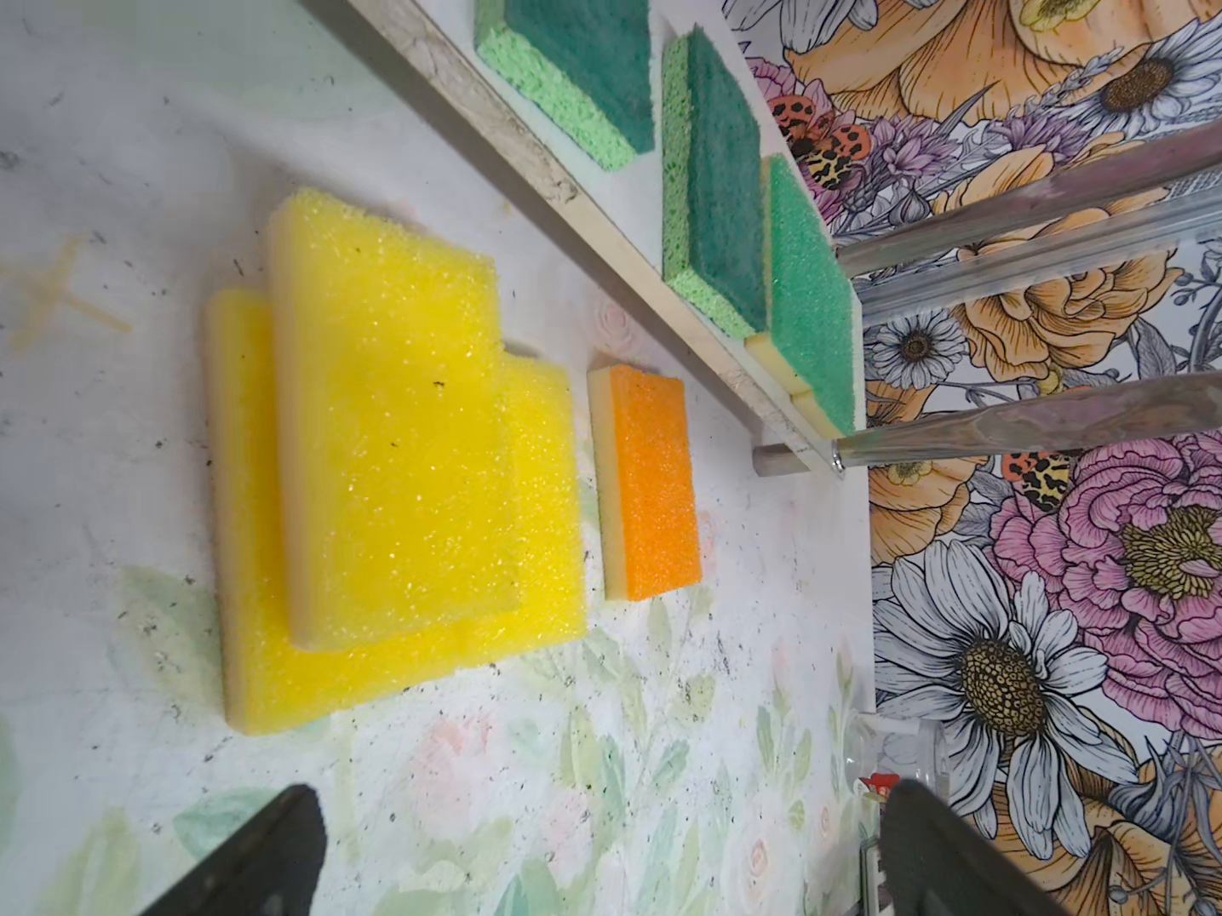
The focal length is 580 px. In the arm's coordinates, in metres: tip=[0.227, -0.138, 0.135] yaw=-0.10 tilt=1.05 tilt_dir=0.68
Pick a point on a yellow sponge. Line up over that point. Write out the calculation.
Yellow sponge: pixel (397, 495)
Going straight down, the gripper lands at: (293, 737)
Error right in the picture: about 0.011 m
Error up in the picture: about 0.063 m
Picture right, in the arm's axes = (cos(yaw), sin(yaw)) = (cos(-0.10), sin(-0.10)) = (0.995, -0.100)
Picture up, in the arm's axes = (-sin(yaw), cos(yaw)) = (0.100, 0.995)
Move = error right * picture right + error up * picture up = 0.011 * (0.995, -0.100) + 0.063 * (0.100, 0.995) = (0.017, 0.062) m
Goal = tip + move = (0.227, -0.138) + (0.017, 0.062) = (0.244, -0.076) m
Length of the move = sqrt(0.017^2 + 0.062^2) = 0.064 m
Lined up before moving (within 0.02 m)? 0.064 >= 0.02, so no
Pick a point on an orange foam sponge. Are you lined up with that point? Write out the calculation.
Orange foam sponge: pixel (640, 423)
Going straight down, the gripper lands at: (293, 737)
Error right in the picture: about 0.167 m
Error up in the picture: about 0.125 m
Picture right, in the arm's axes = (cos(yaw), sin(yaw)) = (cos(-0.10), sin(-0.10)) = (0.995, -0.100)
Picture up, in the arm's axes = (-sin(yaw), cos(yaw)) = (0.100, 0.995)
Move = error right * picture right + error up * picture up = 0.167 * (0.995, -0.100) + 0.125 * (0.100, 0.995) = (0.179, 0.108) m
Goal = tip + move = (0.227, -0.138) + (0.179, 0.108) = (0.406, -0.030) m
Length of the move = sqrt(0.179^2 + 0.108^2) = 0.209 m
Lined up (within 0.02 m)? 0.209 >= 0.02, so no
